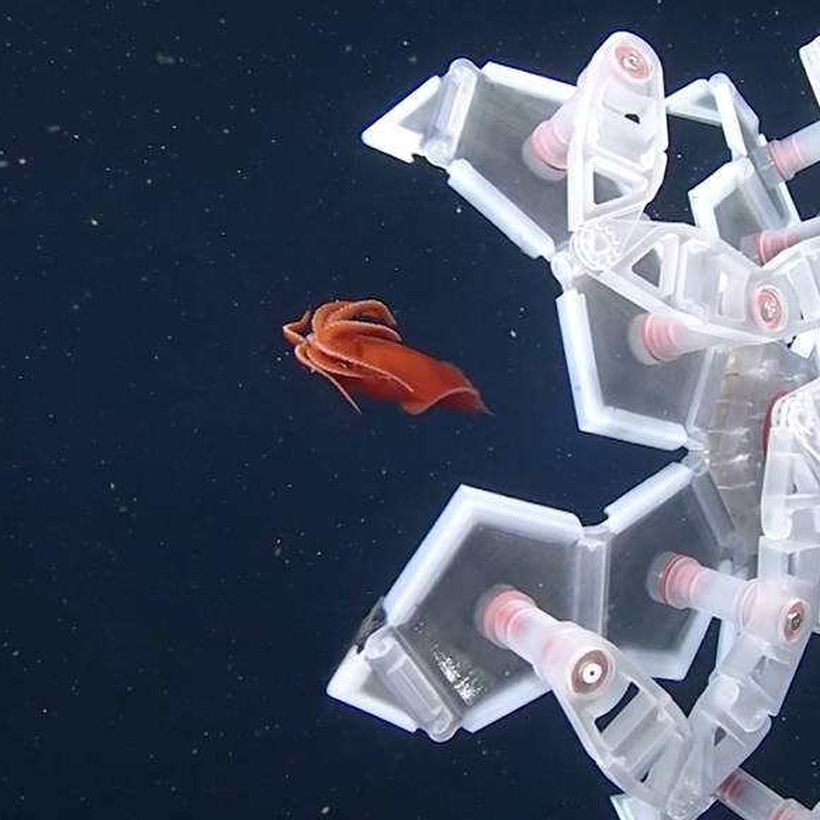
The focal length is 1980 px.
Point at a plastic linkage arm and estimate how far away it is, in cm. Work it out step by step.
Pixel: (595, 694)
Endpoints: (494, 590), (671, 771)
Apparent size = sqrt((671 - 494)**2 + (771 - 590)**2) = 253 px
Real size ~ 11.9 cm
Depth = focal length * real size / apparent size = 1980 * 11.9 / 253 = 93.1 cm
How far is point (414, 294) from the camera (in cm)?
113.7
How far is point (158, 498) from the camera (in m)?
1.062
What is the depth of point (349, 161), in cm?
111.3
